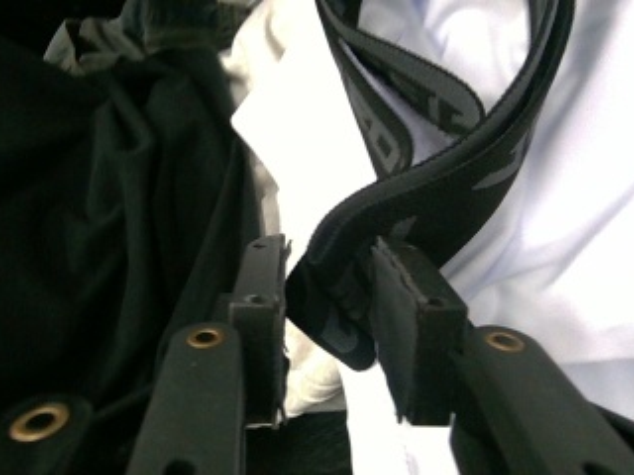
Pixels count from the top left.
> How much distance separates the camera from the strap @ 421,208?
0.095m.
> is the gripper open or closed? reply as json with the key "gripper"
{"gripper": "open"}
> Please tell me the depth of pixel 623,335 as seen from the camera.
0.116m.
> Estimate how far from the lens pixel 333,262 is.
0.098m.
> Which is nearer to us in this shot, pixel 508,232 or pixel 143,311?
Pixel 508,232.
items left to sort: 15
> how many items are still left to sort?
15 items
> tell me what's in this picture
a black gripper reaches around a black elastic band with grey lettering, with white, cream and dark fabrics lying around it.
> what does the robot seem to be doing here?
picking up an item from a pile of fabric
